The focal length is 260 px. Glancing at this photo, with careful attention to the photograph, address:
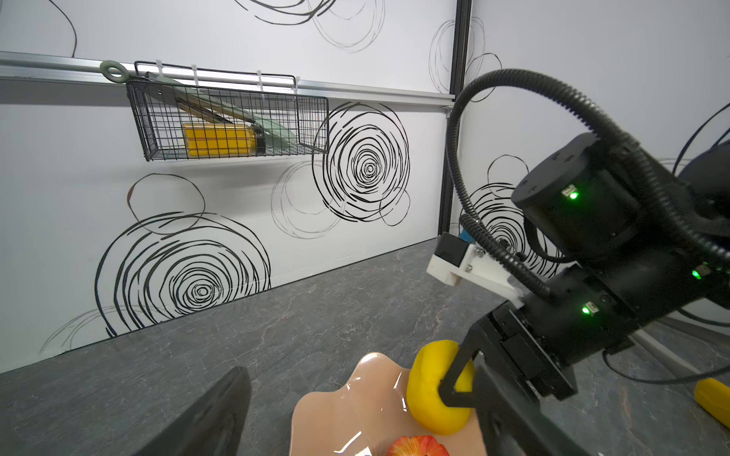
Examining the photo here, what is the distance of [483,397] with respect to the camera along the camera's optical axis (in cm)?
8.6

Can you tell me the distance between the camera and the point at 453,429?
0.237 m

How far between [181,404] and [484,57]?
3.242ft

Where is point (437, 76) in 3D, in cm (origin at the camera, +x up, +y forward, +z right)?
(44.3, 77.3, 22.8)

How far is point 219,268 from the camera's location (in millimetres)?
585

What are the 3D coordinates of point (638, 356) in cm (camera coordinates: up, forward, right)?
(-18.2, 39.9, 43.2)

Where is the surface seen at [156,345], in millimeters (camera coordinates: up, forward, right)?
(-186, 446, -362)

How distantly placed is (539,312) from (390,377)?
0.626 feet

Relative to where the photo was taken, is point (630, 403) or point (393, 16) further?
point (393, 16)

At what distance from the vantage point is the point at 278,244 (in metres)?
0.644

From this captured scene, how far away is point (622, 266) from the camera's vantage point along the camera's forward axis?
17.2 centimetres

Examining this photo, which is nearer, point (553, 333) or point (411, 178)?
point (553, 333)

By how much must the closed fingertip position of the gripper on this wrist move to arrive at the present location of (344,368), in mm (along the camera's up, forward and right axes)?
(-145, 298, -28)

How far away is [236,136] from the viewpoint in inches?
14.78

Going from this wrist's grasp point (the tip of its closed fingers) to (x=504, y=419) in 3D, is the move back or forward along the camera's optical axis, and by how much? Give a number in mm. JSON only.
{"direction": "back", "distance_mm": 20}

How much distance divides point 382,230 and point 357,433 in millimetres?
566

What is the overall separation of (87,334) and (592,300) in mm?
754

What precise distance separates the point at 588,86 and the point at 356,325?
0.682 m

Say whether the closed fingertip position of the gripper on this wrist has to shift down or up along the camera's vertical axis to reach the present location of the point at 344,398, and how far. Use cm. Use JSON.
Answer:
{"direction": "down", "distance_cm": 12.9}

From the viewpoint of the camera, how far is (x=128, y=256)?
49.5 centimetres

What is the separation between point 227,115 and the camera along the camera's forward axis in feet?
1.257

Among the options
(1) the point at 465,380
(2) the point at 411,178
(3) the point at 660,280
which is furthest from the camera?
(2) the point at 411,178

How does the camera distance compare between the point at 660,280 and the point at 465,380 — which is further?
the point at 465,380

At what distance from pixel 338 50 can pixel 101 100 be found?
0.457 metres

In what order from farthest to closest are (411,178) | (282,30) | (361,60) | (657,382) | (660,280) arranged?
(411,178) → (361,60) → (282,30) → (657,382) → (660,280)

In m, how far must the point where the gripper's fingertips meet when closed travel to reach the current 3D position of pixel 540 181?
0.176

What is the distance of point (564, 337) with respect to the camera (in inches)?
7.35
